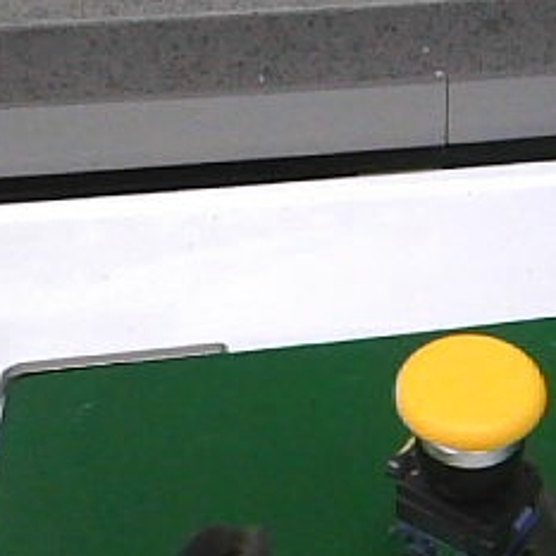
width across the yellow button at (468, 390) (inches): 1.5
